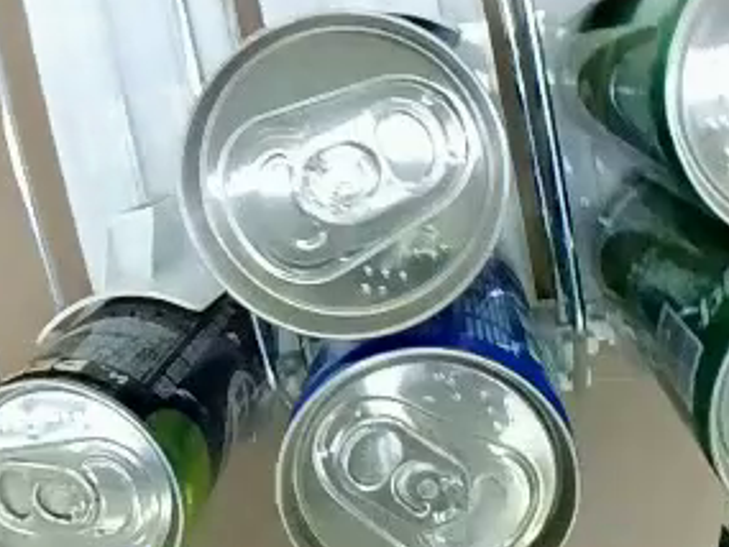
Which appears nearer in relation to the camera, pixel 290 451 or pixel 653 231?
pixel 290 451

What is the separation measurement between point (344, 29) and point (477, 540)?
0.284ft

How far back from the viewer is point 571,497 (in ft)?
0.502

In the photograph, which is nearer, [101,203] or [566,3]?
[566,3]

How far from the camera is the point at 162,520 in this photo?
0.176 m

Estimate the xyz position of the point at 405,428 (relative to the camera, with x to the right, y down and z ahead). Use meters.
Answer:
(0.007, 0.025, 0.148)

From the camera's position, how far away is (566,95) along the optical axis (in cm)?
26.3

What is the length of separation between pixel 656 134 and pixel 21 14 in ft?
0.705

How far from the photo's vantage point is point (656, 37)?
14.2 cm

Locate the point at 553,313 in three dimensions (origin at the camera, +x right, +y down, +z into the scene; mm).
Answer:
(58, 12, 282)

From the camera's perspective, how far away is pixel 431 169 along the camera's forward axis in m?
0.137

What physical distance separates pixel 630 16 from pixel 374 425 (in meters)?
0.104

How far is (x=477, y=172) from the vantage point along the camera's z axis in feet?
0.448

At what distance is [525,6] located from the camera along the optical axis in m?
0.261

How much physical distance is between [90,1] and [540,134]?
5.63 inches

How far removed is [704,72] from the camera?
0.132 metres

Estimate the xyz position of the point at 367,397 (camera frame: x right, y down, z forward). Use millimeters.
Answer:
(0, 20, 148)

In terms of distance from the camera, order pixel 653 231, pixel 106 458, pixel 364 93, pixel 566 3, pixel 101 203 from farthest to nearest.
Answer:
1. pixel 101 203
2. pixel 566 3
3. pixel 653 231
4. pixel 106 458
5. pixel 364 93

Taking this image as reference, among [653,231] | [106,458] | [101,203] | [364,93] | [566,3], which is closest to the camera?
[364,93]

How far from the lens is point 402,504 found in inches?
5.95

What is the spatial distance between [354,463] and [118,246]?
126 mm

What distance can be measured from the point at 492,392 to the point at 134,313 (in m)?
0.101

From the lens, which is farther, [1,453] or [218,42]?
[218,42]
